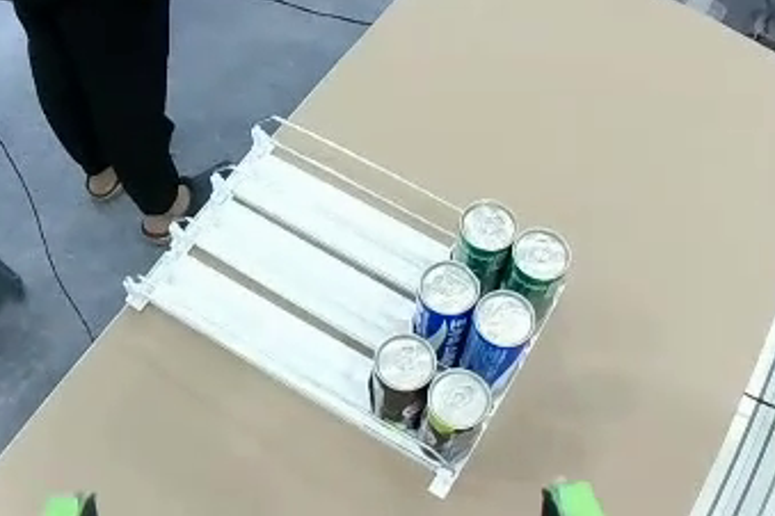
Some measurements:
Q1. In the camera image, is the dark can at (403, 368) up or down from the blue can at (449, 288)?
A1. down

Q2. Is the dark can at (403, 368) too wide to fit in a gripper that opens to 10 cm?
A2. no

